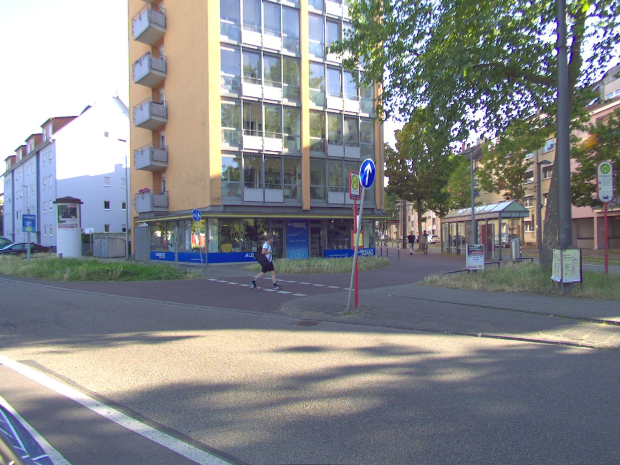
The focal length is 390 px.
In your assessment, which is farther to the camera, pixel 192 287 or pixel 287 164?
pixel 287 164

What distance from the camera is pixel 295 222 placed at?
23.2 metres

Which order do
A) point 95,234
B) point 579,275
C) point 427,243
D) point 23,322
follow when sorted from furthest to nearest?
point 95,234
point 427,243
point 579,275
point 23,322

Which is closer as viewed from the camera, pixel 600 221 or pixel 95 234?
pixel 600 221

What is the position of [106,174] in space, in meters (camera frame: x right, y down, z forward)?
(-24.16, -6.67, 46.25)

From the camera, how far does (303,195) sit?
21918 millimetres

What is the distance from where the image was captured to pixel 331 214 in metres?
22.6

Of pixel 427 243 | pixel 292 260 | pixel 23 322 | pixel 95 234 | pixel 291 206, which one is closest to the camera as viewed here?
pixel 23 322

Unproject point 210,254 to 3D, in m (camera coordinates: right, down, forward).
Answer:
(-5.41, 1.14, 21.10)

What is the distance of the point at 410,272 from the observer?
16933mm

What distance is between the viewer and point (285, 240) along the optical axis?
22.9 metres

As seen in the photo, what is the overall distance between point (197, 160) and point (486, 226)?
54.6ft

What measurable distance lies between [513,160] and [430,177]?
1571 centimetres

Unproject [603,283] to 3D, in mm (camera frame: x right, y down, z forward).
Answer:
(8357, 1415, 10880)

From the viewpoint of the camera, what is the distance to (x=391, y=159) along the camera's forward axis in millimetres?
33279

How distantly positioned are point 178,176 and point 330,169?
9320 millimetres

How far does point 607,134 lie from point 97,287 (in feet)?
109

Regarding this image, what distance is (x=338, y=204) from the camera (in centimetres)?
2292

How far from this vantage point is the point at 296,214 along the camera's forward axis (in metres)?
22.0

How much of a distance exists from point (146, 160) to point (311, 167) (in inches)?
401

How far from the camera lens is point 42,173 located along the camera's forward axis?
47.2 metres

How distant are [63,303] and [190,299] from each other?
3.23 meters

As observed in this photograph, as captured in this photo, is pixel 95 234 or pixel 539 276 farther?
pixel 95 234
